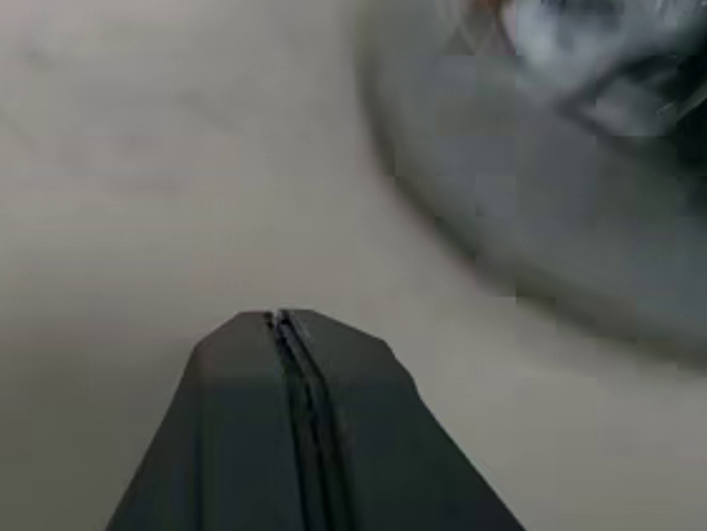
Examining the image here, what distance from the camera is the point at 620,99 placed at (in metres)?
0.140

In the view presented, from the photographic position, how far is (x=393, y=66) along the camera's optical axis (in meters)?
0.165

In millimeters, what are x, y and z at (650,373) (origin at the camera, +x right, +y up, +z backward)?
(41, -15, -146)

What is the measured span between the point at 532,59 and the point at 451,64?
12 millimetres

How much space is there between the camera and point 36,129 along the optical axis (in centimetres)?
14.7

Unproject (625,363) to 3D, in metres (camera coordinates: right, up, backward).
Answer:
(0.037, -0.014, -0.146)

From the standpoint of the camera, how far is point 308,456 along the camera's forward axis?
0.229 feet

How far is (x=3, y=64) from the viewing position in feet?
0.506

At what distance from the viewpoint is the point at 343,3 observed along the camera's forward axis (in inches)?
7.57

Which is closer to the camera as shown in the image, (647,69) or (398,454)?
(398,454)

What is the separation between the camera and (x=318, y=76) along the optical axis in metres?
0.175

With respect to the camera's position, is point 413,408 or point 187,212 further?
point 187,212

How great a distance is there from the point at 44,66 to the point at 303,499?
11.2cm

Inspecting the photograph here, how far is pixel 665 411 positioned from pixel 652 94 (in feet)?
0.140

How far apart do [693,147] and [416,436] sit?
0.246ft

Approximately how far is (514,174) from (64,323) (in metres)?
0.066

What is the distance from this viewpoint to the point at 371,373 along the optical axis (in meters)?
0.080

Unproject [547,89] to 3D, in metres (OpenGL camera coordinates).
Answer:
(0.026, 0.024, -0.142)

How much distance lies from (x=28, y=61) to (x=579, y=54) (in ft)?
0.280

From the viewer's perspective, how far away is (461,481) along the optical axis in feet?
0.232

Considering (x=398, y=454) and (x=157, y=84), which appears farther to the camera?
(x=157, y=84)
